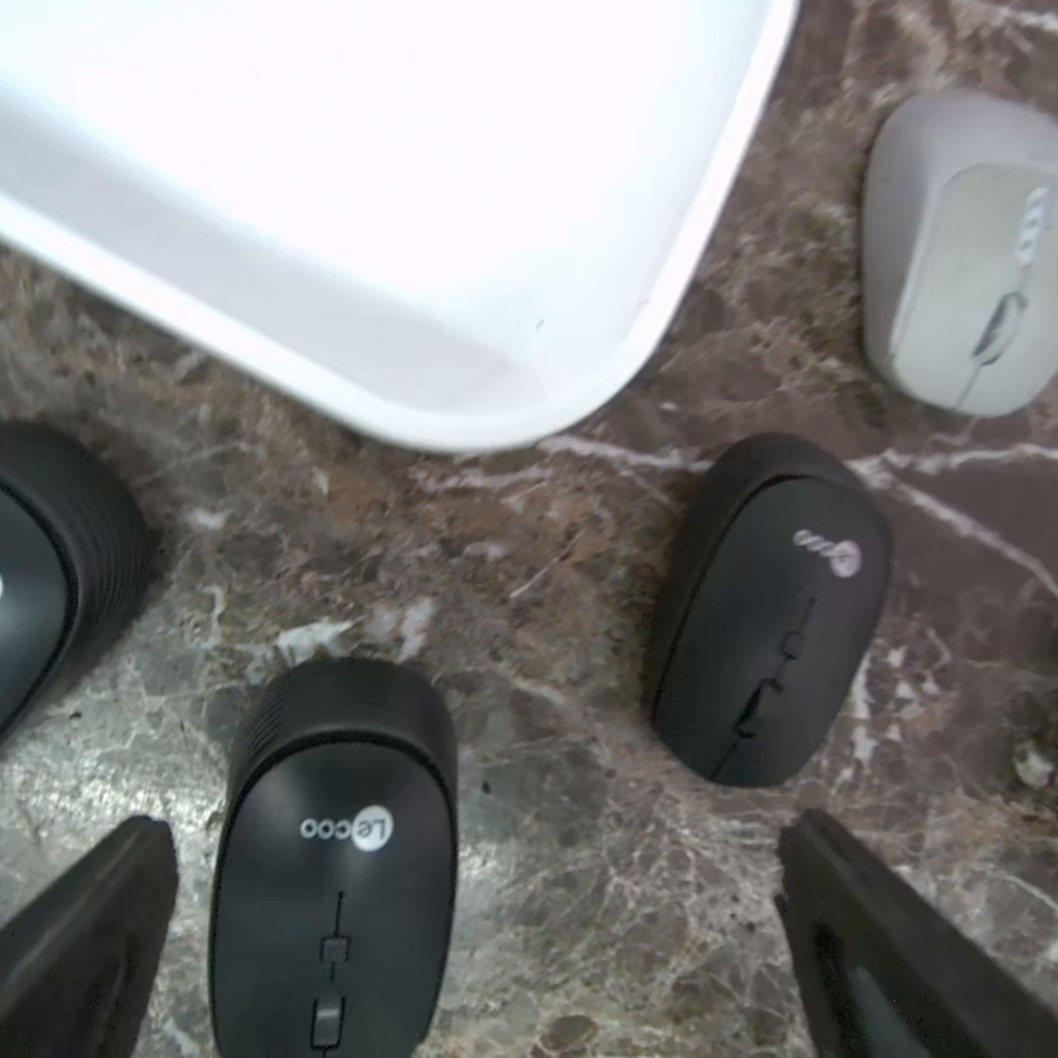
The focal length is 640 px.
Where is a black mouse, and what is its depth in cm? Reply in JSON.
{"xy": [339, 855], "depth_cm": 14.6}
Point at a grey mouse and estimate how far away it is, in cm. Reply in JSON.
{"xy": [983, 249], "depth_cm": 19.0}
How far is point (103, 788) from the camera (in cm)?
16.6
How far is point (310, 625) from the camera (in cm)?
17.9
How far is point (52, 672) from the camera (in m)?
0.144
